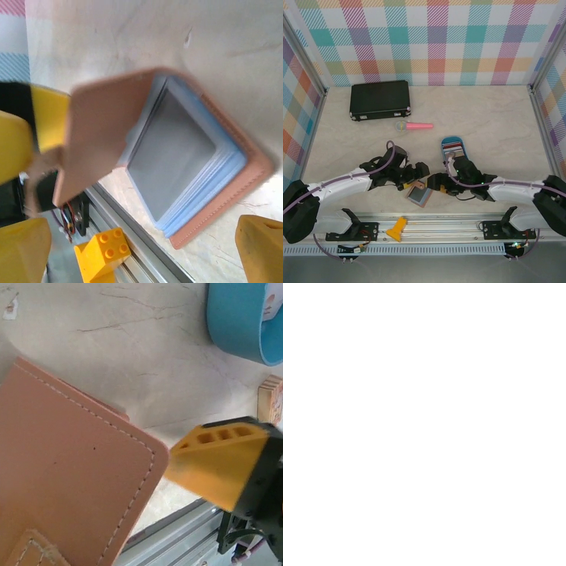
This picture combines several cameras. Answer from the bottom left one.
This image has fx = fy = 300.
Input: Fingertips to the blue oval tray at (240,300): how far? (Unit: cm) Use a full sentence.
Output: The straight-line distance between the gripper tips and the blue oval tray at (240,300) is 13.3 cm.
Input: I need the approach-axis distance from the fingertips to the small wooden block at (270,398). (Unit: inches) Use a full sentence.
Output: The axial distance from the jaws to the small wooden block at (270,398) is 7.9 in.
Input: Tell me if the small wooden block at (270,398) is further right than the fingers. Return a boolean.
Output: True
